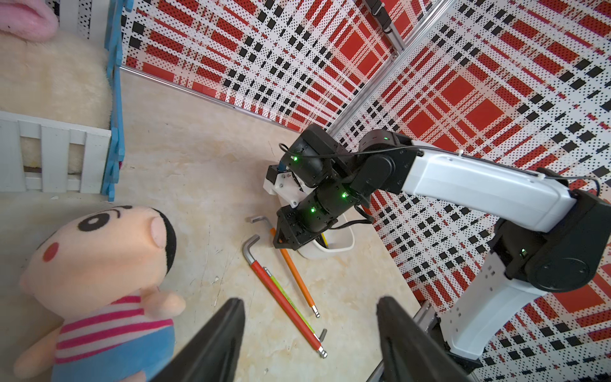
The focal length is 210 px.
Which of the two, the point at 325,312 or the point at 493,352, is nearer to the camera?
the point at 325,312

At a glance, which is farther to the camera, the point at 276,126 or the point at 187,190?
the point at 276,126

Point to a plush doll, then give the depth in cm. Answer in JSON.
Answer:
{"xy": [99, 265], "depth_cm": 17.7}

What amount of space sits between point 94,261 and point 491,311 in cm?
51.2

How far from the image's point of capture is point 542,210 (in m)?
0.251

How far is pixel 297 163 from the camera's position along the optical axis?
0.290 m

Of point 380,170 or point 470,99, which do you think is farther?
point 470,99

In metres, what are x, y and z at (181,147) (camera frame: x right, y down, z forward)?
(-0.255, -0.078, 0.430)

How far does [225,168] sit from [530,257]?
20.80 inches

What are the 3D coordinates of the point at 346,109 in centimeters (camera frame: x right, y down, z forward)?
(16.7, -32.7, 94.7)

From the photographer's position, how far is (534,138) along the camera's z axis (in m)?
0.591

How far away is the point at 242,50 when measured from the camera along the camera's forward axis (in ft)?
1.926

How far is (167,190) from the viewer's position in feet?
1.170

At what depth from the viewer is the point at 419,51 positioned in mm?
791

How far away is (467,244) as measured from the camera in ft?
2.223

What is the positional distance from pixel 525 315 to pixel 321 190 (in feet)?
2.283

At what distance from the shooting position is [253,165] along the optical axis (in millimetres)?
546

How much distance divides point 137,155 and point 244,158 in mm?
223
